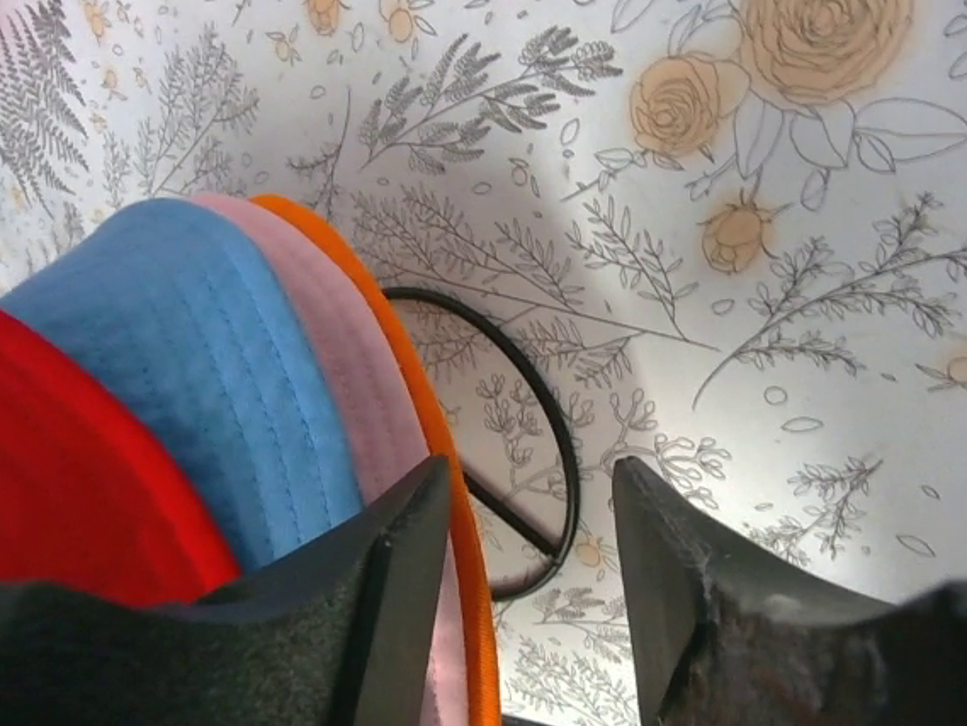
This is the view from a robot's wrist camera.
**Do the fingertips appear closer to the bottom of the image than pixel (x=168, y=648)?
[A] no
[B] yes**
[A] no

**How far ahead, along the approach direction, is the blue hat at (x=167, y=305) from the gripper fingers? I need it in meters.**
0.015 meters

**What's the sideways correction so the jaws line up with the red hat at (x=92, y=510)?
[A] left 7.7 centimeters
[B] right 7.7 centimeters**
[A] left 7.7 centimeters

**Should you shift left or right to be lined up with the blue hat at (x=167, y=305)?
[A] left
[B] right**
[A] left

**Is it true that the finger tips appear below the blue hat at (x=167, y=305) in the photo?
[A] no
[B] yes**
[B] yes

